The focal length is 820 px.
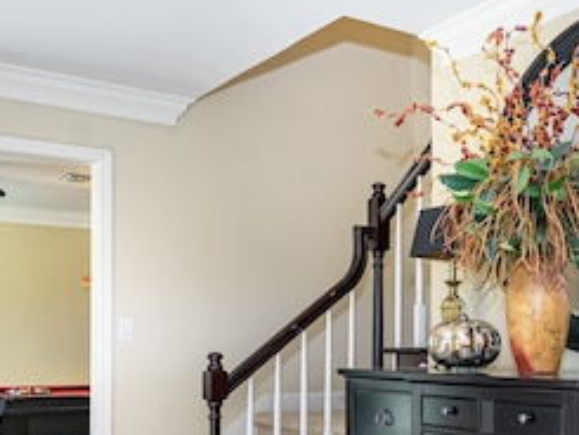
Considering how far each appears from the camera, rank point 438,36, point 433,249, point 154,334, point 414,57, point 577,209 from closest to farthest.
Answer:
point 577,209 → point 433,249 → point 438,36 → point 154,334 → point 414,57

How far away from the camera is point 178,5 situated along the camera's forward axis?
10.4ft

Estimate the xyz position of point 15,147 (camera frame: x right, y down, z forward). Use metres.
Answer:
(-1.25, -0.30, 4.09)

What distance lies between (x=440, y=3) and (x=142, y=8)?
109 centimetres

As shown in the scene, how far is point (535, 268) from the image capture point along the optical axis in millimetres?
2228

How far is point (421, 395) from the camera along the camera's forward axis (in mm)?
2368

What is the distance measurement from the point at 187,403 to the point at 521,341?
2440 millimetres

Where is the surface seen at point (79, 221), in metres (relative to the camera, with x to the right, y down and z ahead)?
(-1.94, 0.07, 8.07)

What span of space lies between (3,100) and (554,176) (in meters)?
2.82

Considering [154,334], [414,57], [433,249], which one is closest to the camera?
[433,249]

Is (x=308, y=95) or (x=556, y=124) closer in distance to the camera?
(x=556, y=124)

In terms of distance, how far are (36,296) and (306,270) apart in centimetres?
393

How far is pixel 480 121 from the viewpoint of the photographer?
2.44m

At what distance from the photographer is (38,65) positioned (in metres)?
3.95

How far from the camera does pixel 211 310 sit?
4450 millimetres

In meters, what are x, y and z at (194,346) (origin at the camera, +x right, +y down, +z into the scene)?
(-0.49, 0.69, 4.37)

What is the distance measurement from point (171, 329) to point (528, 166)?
8.48 ft

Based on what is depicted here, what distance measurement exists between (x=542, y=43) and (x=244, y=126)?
222 cm

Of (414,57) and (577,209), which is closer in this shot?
(577,209)

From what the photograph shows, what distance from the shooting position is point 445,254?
2.62 m

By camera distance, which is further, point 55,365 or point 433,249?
point 55,365

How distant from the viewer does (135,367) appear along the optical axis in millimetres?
4174

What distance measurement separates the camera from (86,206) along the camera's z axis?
772 cm
